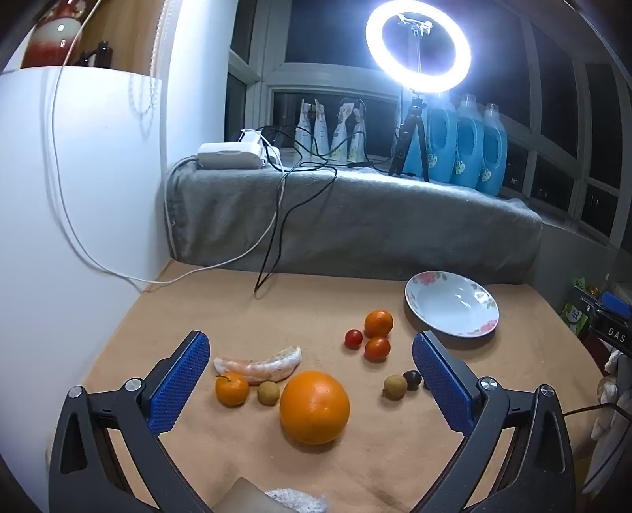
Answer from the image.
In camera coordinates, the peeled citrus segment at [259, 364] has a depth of 25.2 cm.
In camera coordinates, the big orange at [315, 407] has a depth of 17.4 cm.
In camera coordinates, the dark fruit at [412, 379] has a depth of 24.2 cm.
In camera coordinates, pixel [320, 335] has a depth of 33.0 cm.
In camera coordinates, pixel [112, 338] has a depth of 26.0 cm.
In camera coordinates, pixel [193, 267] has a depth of 45.7 cm.
